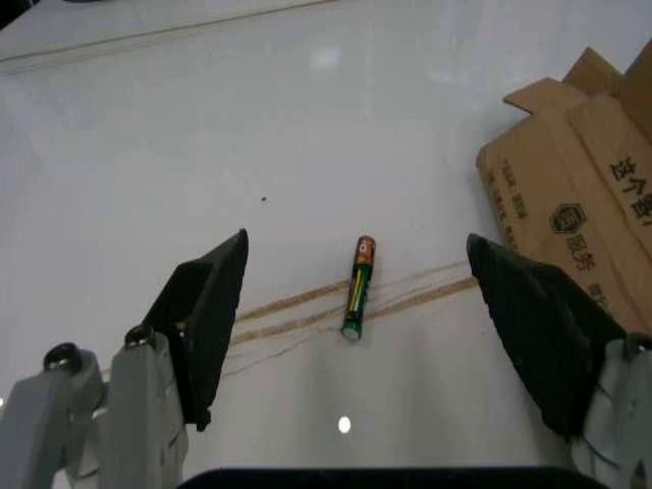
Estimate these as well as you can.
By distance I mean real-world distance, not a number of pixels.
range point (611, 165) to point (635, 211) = 0.8 inches
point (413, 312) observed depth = 6.4 inches
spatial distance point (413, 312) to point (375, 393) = 1.4 inches
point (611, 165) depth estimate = 5.9 inches
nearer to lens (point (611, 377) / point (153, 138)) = point (611, 377)
